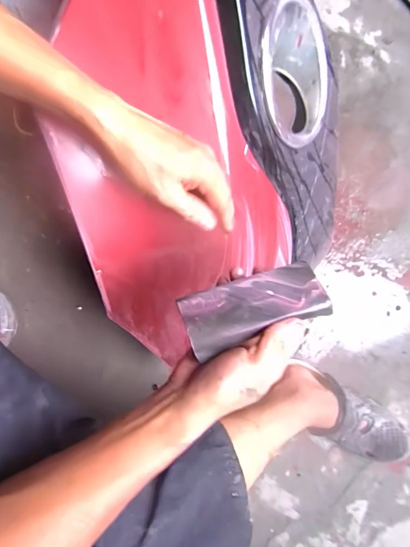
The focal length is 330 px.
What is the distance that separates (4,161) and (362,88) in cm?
84.5

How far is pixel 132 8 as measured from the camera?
0.337 m

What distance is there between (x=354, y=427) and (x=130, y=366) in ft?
1.394

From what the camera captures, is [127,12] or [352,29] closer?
[127,12]

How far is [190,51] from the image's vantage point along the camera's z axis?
1.170ft

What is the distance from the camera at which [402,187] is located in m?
0.758

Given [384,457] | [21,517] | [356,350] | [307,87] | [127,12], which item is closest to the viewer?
[21,517]

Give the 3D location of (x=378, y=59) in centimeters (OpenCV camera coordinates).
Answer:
(42.4, -52.4, 80.9)

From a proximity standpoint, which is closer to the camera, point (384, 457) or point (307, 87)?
point (307, 87)

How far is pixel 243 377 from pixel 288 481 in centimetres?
48.6

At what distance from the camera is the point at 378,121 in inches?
30.77

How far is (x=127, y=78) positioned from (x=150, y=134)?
0.124 meters

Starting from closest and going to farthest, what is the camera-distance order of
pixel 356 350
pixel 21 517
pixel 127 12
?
pixel 21 517
pixel 127 12
pixel 356 350

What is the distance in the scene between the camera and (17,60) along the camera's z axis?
10.05 inches

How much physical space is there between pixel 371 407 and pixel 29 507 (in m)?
0.565

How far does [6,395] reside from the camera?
1.151 feet

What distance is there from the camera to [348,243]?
72.6 cm

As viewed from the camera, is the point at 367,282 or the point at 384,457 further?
the point at 367,282

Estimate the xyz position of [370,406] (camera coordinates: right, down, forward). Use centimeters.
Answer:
(30.2, 24.2, 60.2)

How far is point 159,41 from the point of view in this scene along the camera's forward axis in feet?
1.153

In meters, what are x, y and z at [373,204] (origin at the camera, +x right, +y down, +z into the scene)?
(0.382, -0.155, 0.746)

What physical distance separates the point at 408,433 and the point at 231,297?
1.664 ft

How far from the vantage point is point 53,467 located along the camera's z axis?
0.267 metres
